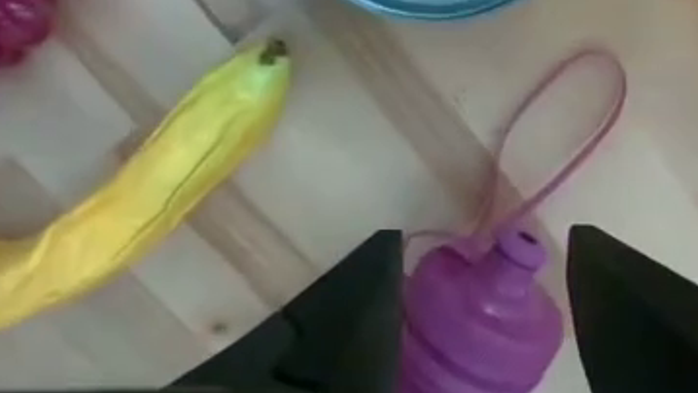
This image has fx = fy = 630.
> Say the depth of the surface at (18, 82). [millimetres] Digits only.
221
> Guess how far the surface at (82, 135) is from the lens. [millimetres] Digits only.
225
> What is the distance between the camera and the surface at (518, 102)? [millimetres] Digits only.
195
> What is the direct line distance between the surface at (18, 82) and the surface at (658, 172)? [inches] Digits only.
8.3
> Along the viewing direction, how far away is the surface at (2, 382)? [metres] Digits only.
0.278
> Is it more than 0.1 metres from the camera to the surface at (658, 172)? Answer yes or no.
Yes.
